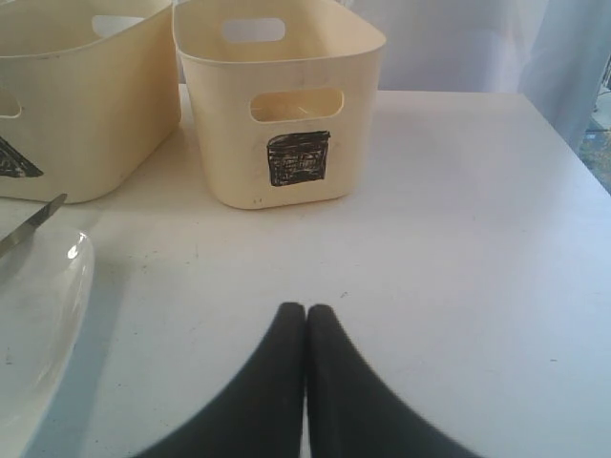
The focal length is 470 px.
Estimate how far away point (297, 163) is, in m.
0.426
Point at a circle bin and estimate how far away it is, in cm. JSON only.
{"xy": [283, 72], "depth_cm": 36.5}
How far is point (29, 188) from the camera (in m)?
0.447
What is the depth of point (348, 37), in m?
0.506
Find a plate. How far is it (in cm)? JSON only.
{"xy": [48, 272], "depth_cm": 37.4}
